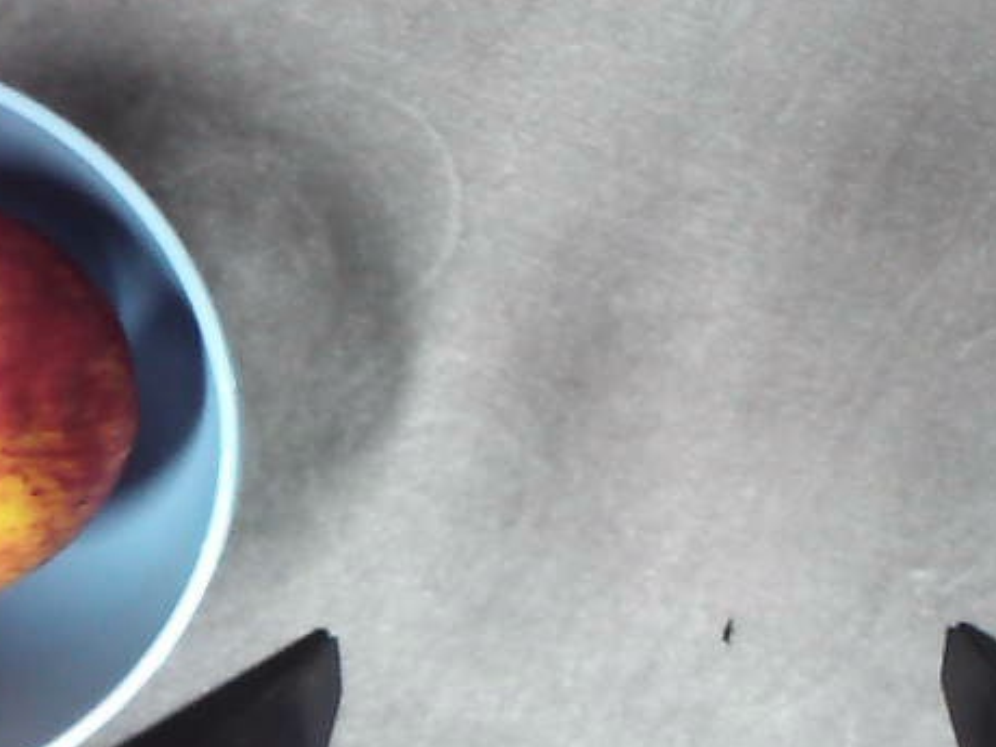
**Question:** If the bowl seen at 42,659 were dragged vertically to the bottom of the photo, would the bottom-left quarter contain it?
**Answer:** yes

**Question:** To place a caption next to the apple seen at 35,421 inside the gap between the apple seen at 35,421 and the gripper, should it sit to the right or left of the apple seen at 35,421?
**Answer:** right

